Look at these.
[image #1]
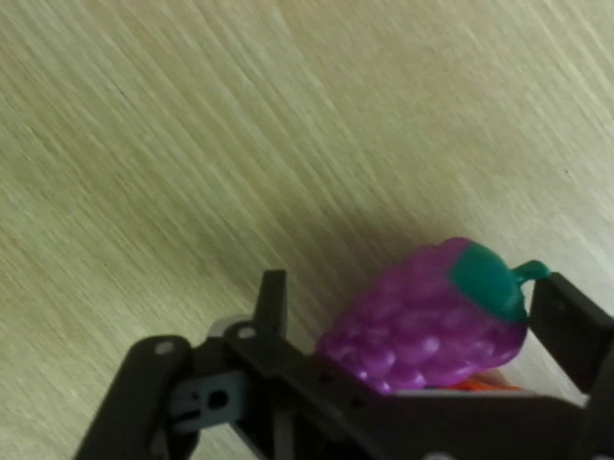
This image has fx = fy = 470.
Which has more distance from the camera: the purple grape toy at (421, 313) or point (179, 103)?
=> point (179, 103)
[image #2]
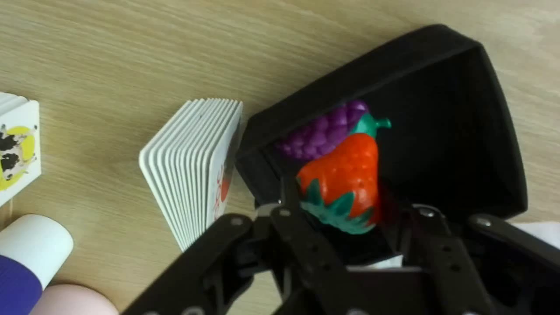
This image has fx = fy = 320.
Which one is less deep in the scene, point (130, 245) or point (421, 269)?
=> point (421, 269)
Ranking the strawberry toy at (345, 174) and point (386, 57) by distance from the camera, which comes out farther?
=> point (386, 57)
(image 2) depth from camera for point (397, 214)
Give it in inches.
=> roughly 5.4 in
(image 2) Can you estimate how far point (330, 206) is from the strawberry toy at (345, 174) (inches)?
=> roughly 0.6 in
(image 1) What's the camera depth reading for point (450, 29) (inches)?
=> roughly 6.4 in
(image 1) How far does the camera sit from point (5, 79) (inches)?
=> roughly 6.3 in
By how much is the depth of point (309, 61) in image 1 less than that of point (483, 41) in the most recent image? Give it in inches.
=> 2.8 in
